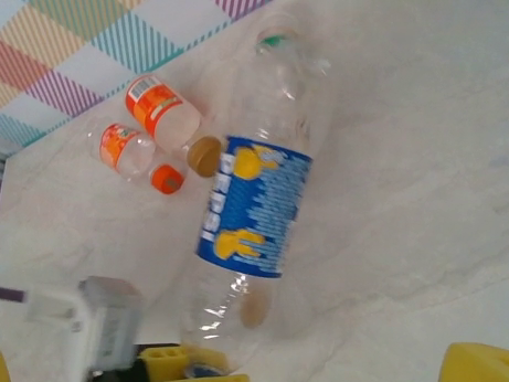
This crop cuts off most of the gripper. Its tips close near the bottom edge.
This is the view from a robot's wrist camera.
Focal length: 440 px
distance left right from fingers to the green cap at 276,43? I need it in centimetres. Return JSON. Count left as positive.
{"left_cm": -5.2}
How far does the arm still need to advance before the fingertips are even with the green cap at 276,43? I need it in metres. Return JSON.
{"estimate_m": 0.349}
